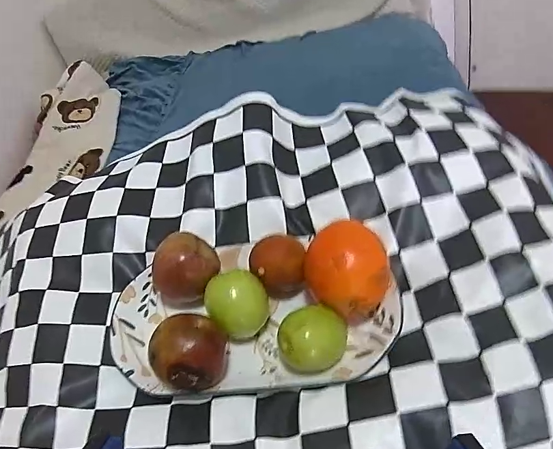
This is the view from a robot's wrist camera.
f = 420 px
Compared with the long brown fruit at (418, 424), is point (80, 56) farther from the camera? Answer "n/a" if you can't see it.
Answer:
n/a
Let me check the distance from point (338, 299) to the patterned oval plate at (130, 336). Answer "n/a" if you can't see it.
Answer:
Around 22.0 centimetres.
